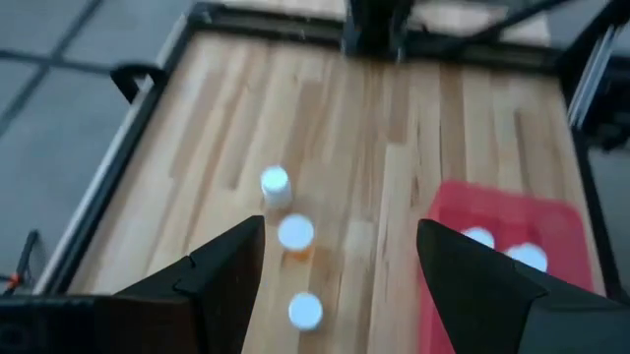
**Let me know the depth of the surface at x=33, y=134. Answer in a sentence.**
Looking through the camera, the surface at x=33, y=134 is about 61.3 inches away.

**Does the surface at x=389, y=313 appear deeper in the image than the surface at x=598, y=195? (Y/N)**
N

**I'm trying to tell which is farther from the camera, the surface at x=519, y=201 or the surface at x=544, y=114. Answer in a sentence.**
In terms of distance to the camera, between the surface at x=519, y=201 and the surface at x=544, y=114 the larger belongs to the surface at x=544, y=114.

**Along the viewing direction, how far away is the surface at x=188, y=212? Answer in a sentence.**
The surface at x=188, y=212 appears at a camera distance of 18.8 inches.

